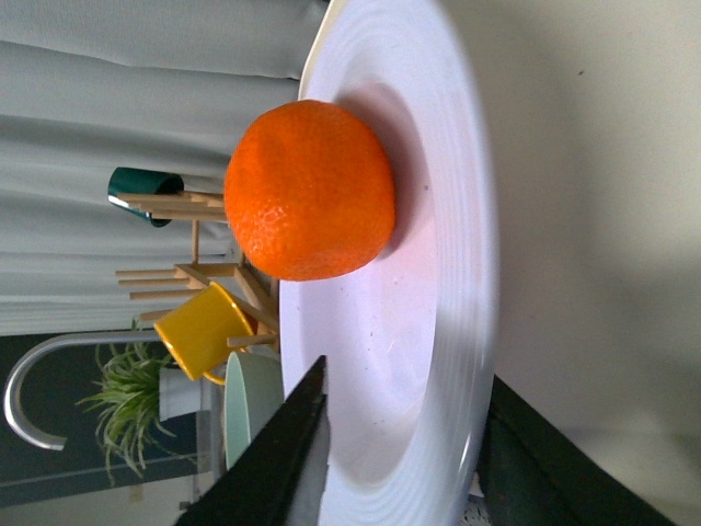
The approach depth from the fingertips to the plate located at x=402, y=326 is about 7 centimetres.
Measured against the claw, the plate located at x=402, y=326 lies right.
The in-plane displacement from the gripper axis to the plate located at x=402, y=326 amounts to 1 centimetre to the right and 5 centimetres down.
